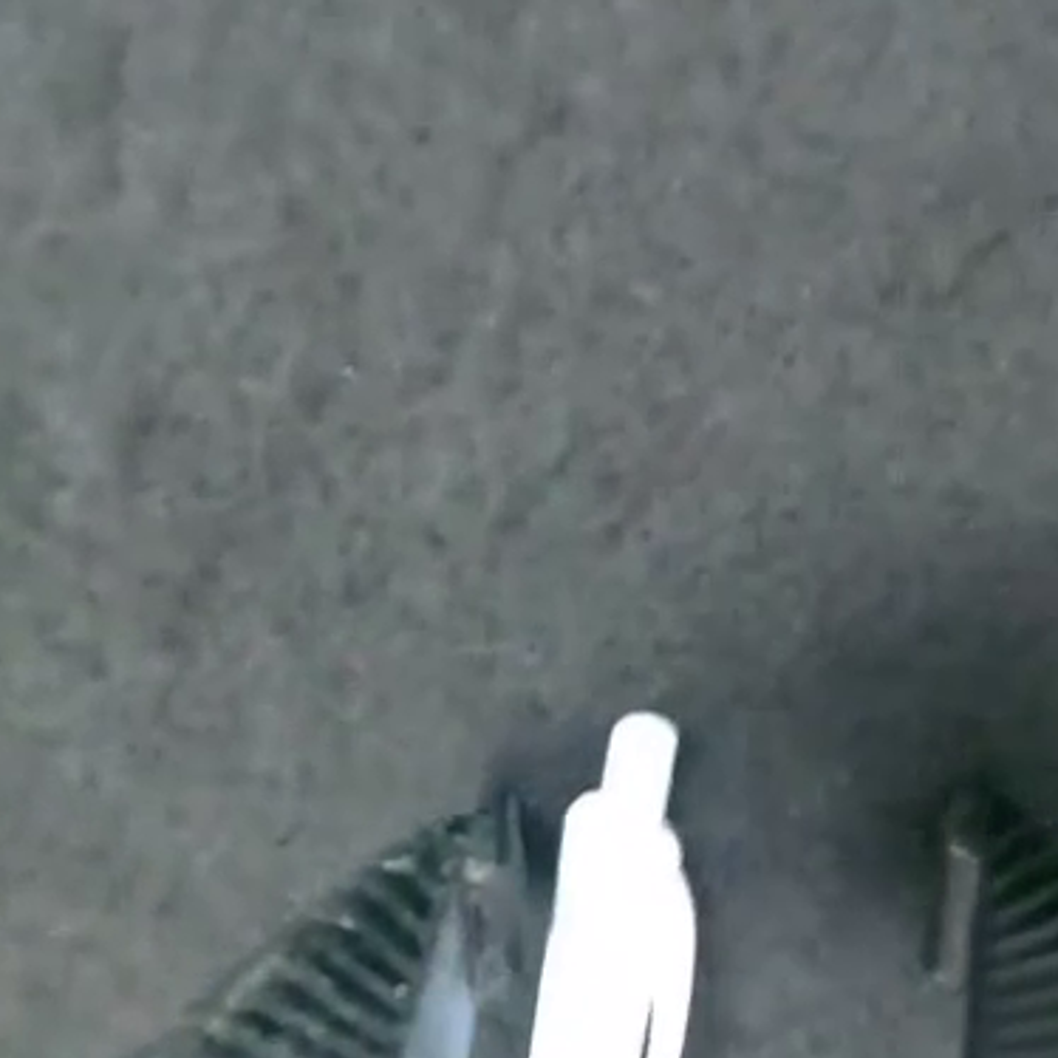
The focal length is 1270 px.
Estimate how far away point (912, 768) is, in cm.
11.3
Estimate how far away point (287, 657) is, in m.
0.113
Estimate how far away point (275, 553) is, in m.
0.108
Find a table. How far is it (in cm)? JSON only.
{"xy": [148, 340], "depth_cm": 10.1}
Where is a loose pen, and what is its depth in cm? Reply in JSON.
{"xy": [618, 991], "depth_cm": 12.2}
